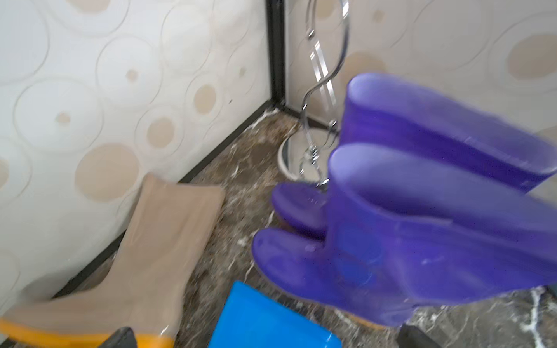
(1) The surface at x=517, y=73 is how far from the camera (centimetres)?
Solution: 40.0 centimetres
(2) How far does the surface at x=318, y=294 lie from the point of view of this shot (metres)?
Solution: 0.357 metres
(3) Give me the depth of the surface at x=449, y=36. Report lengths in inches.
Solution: 16.7 inches
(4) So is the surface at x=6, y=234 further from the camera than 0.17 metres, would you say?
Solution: yes
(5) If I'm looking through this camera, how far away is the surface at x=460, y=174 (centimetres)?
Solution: 19.0 centimetres
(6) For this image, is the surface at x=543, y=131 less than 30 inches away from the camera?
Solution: yes
